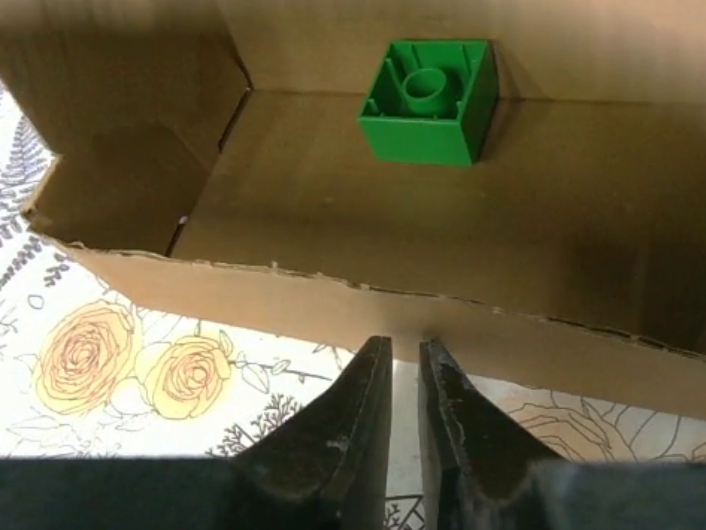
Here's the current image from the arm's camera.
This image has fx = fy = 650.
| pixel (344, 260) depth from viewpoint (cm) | 19.3 |
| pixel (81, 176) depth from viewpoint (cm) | 18.5 |
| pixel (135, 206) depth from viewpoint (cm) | 20.2 |
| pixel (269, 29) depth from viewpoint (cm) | 21.6 |
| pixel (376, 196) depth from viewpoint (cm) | 20.2 |
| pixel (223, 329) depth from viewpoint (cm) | 19.8 |
